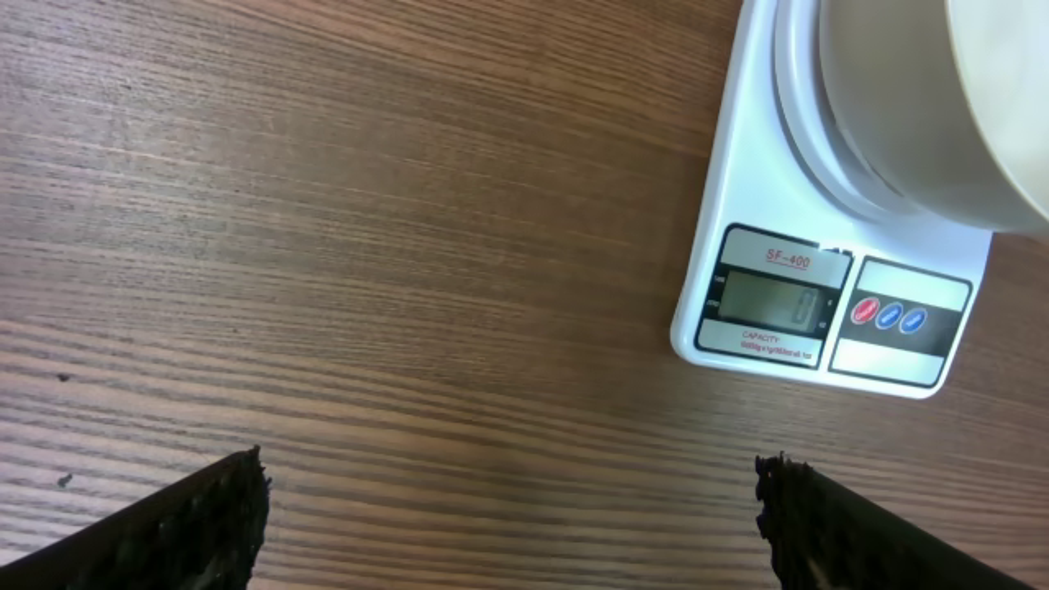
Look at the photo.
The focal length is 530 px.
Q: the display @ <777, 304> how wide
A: Roughly 1.9 cm.
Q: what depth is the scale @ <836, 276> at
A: Roughly 23.5 cm.
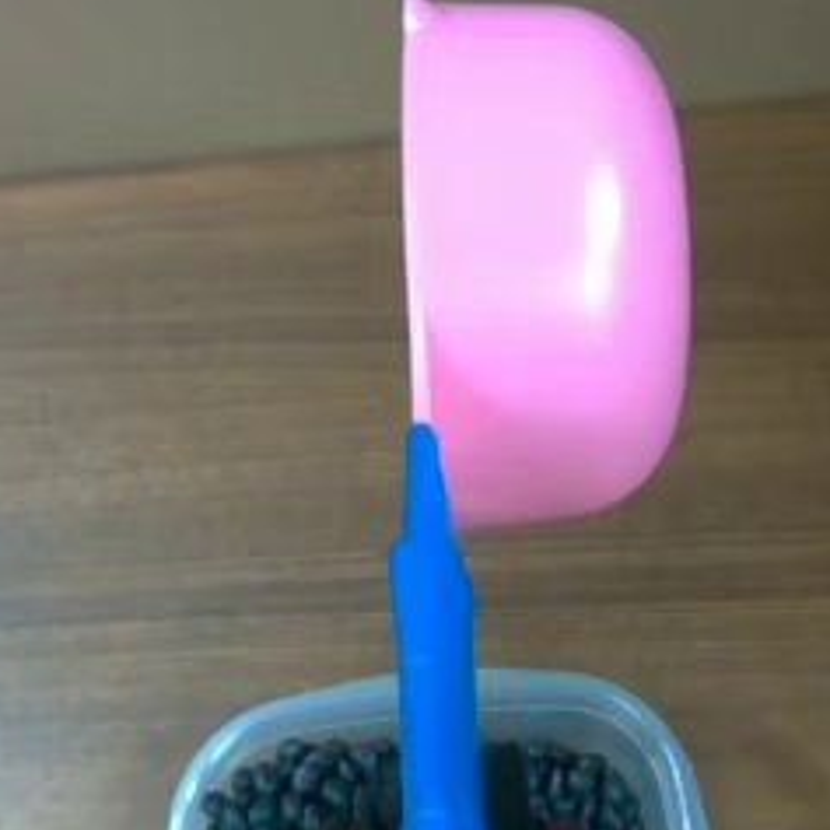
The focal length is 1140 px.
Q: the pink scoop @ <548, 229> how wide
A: Roughly 3.4 cm.
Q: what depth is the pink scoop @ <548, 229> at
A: Roughly 13.0 cm.
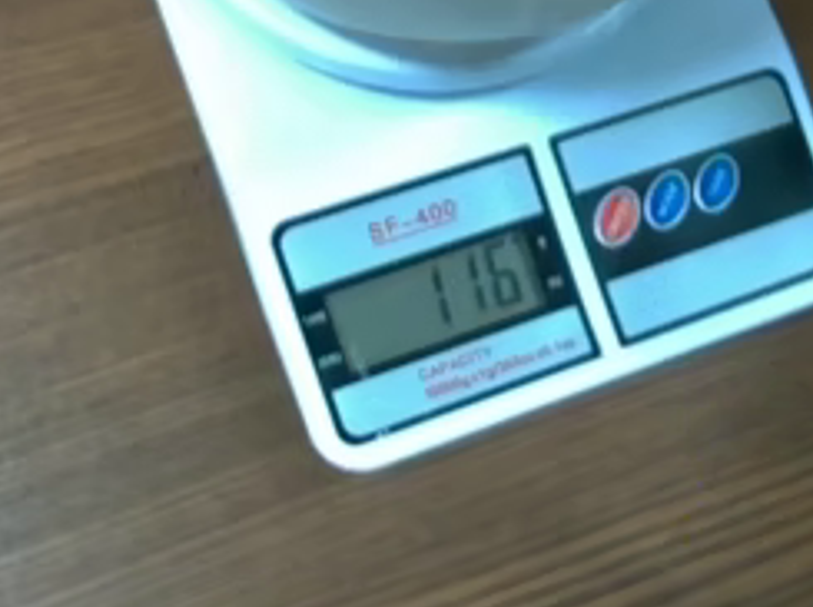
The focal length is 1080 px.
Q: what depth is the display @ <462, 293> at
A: Roughly 26.2 cm.
